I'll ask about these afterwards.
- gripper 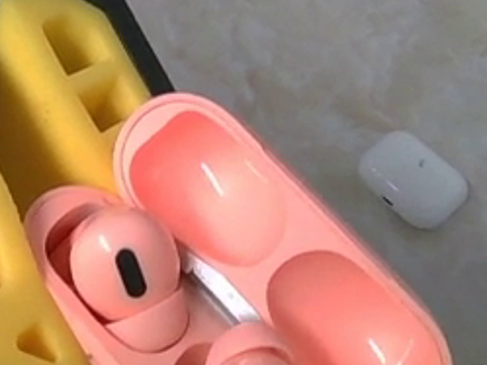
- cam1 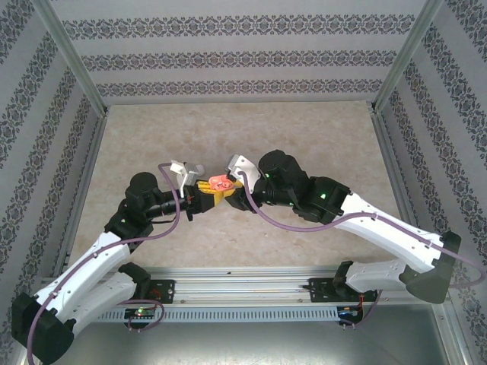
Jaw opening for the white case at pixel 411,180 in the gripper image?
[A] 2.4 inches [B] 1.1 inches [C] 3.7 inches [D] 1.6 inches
D

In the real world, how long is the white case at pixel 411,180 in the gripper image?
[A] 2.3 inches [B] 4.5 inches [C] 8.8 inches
A

